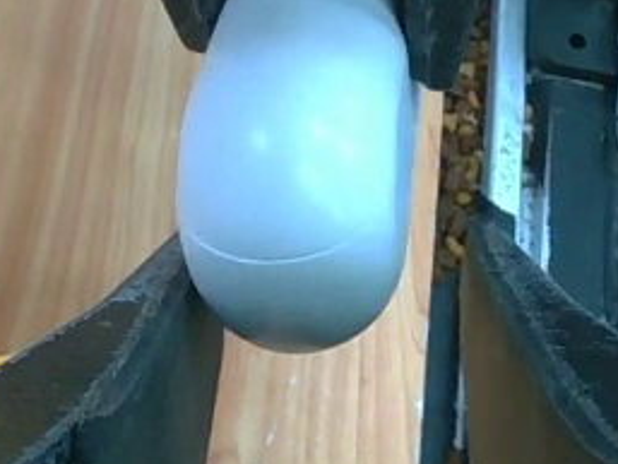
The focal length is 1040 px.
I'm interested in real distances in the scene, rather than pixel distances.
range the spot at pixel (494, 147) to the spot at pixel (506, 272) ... 23 cm
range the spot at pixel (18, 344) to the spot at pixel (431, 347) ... 12 cm
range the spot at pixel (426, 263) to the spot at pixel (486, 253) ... 20 cm
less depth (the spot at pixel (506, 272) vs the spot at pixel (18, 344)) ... The spot at pixel (506, 272)
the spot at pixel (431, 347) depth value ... 32 cm
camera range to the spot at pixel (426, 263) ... 33 cm
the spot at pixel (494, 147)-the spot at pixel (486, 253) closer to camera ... The spot at pixel (486, 253)
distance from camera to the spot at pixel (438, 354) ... 32 cm
